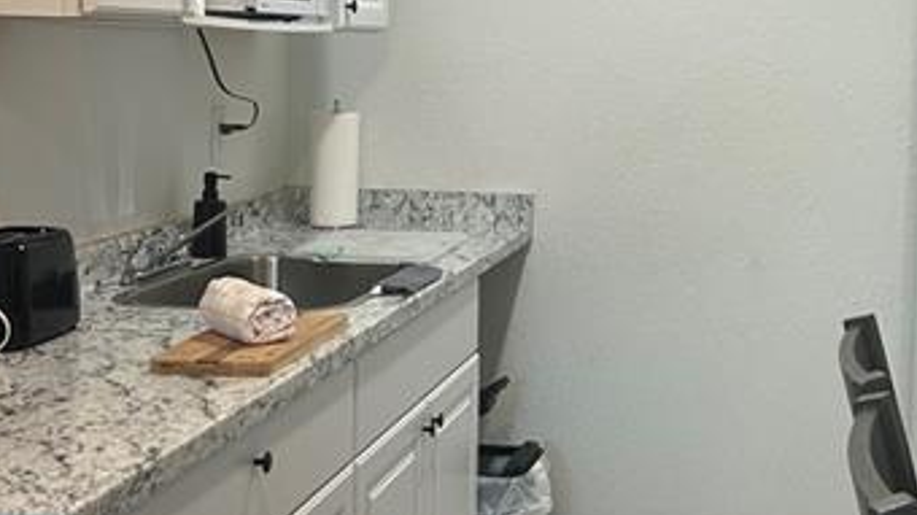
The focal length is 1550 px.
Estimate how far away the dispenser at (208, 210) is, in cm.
342.0
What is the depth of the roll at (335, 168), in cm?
394.9
